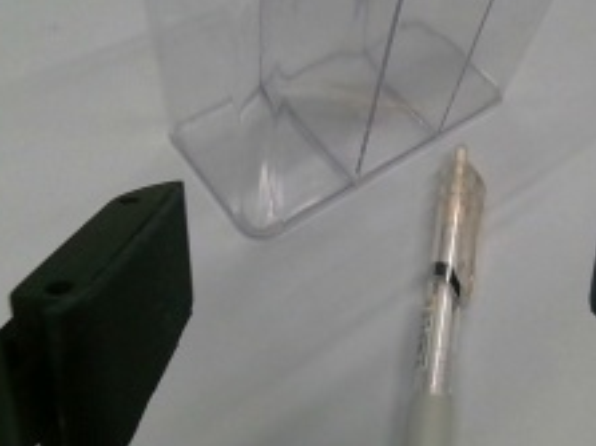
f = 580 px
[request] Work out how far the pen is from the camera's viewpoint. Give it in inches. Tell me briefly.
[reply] Roughly 7 inches.
